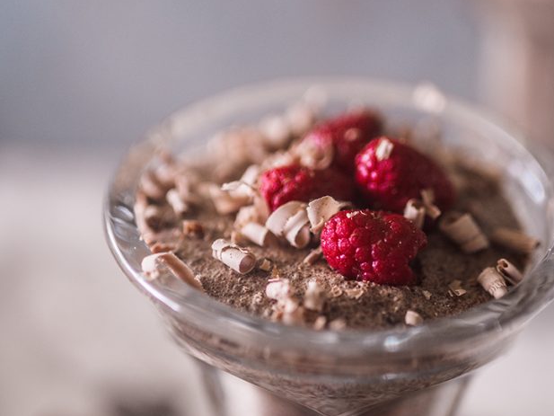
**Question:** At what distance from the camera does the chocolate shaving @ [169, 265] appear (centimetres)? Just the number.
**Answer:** 25

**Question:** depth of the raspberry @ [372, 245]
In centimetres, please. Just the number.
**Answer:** 25

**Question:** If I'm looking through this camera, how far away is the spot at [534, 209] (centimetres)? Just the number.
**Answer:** 28

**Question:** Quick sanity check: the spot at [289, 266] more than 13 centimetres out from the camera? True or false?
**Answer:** true

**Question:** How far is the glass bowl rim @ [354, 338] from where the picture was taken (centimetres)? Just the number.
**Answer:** 24

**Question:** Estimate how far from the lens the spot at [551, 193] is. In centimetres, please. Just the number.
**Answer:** 28

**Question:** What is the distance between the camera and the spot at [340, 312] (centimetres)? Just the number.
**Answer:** 25

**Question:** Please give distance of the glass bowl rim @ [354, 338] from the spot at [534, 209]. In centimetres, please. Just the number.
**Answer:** 7

